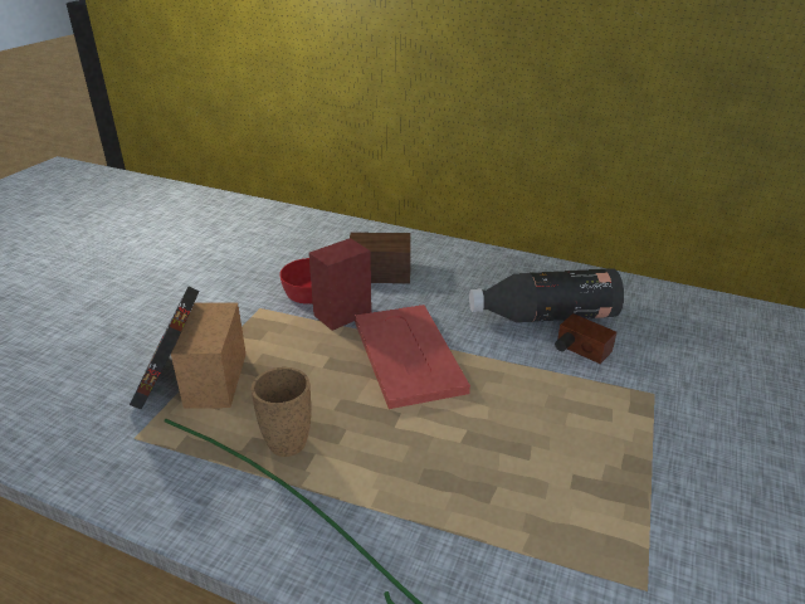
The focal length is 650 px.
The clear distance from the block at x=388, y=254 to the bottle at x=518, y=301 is 112 mm.
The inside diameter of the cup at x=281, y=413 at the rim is 51 mm.
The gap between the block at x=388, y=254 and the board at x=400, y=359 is 80 mm.
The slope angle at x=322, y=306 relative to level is 90 deg.
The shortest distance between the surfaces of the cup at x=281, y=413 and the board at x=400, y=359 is 94 mm.
